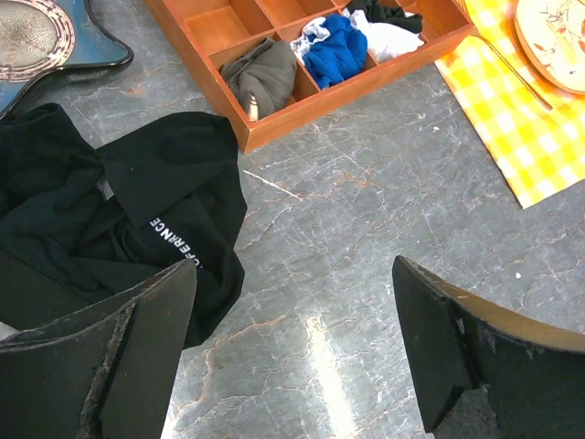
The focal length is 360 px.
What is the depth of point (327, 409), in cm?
32.2
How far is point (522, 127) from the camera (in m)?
0.484
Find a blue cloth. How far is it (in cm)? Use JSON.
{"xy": [335, 58], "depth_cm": 37.4}
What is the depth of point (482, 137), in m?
0.463
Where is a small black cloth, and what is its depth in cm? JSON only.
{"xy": [175, 208], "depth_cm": 30.4}
